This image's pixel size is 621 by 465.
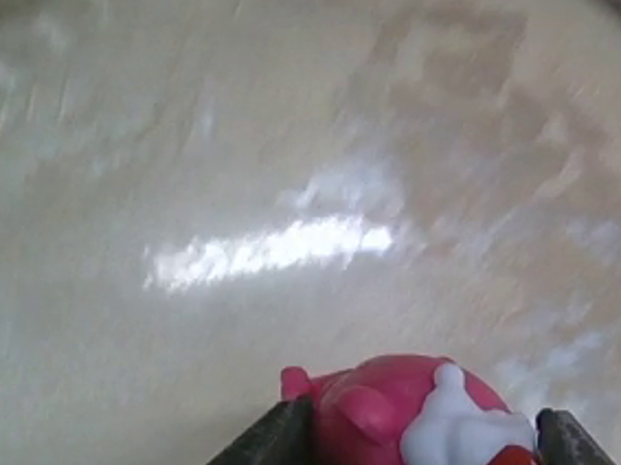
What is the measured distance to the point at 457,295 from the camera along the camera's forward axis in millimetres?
244

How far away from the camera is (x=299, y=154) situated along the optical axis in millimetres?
243

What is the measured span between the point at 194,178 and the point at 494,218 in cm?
8.6

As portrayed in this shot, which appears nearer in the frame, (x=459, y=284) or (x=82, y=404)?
(x=82, y=404)

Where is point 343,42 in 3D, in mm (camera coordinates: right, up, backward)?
(10, 54, -251)

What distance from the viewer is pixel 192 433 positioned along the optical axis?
0.227m

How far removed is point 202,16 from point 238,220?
5.7 centimetres

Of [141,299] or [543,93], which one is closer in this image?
[141,299]

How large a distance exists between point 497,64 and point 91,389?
0.480ft

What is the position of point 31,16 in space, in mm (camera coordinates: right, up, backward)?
(-69, 55, -238)

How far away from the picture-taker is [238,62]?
24.5cm

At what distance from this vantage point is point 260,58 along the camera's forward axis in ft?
0.806

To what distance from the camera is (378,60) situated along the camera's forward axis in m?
0.251

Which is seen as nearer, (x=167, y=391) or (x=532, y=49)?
(x=167, y=391)

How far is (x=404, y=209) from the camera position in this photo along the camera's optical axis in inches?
9.68

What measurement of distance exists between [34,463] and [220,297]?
0.060m

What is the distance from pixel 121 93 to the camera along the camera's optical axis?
9.37 inches

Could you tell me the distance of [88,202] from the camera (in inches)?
9.16

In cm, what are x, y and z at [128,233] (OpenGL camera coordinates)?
(-4.6, -0.1, -23.3)

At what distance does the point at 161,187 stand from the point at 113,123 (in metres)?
0.020

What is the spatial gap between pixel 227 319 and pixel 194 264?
0.66 inches
